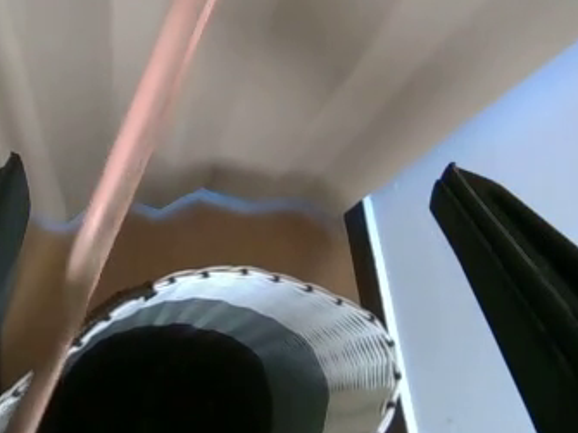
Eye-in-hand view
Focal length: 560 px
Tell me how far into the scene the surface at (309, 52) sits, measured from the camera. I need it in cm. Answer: approximately 64.2 cm
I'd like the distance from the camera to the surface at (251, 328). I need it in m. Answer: approximately 0.852 m
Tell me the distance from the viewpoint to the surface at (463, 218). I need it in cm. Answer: approximately 19.4 cm
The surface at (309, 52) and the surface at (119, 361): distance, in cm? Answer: approximately 52.7 cm
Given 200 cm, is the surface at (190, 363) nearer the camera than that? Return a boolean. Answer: true
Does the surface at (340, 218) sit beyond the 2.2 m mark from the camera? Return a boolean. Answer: false
